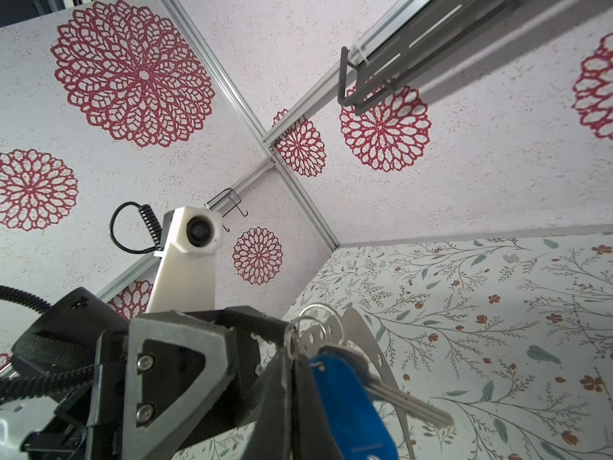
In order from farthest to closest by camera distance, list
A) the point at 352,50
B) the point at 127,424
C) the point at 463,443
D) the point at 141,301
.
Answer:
the point at 141,301, the point at 352,50, the point at 463,443, the point at 127,424

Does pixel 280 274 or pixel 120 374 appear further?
pixel 280 274

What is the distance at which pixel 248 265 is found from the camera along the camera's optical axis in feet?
2.627

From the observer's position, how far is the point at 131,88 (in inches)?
25.82

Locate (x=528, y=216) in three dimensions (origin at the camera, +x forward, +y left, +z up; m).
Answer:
(0.498, -0.409, 0.023)

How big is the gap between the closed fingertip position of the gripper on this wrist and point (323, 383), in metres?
0.015

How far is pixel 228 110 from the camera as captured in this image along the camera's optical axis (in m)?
0.802

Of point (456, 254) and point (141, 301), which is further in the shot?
point (141, 301)

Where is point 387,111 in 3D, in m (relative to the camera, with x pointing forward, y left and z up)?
(0.545, -0.169, 0.233)

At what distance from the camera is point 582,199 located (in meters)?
0.435

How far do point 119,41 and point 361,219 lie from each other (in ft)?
2.664

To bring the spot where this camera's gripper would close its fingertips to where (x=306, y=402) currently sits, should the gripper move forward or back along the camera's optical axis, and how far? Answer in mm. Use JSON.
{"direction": "back", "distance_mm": 24}

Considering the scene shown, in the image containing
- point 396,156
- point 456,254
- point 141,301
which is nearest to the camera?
point 456,254

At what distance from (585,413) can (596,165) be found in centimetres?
32.6

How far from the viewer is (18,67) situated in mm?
534

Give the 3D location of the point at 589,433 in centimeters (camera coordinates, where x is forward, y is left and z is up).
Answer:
(26.3, -26.6, -18.0)

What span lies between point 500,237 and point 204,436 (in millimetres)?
564

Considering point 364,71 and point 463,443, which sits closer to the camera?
point 463,443

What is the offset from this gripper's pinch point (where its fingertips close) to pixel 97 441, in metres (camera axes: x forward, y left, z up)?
(0.022, 0.092, -0.045)

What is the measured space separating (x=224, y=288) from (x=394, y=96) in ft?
2.079

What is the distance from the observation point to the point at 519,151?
1.471 ft

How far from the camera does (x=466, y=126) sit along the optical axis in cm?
47.3

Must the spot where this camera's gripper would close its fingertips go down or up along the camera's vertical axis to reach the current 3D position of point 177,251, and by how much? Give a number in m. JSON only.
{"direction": "up", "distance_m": 0.034}

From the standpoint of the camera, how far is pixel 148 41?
2.248ft

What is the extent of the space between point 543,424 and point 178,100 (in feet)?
3.049

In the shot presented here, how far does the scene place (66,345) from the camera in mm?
176

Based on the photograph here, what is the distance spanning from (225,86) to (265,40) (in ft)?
0.751
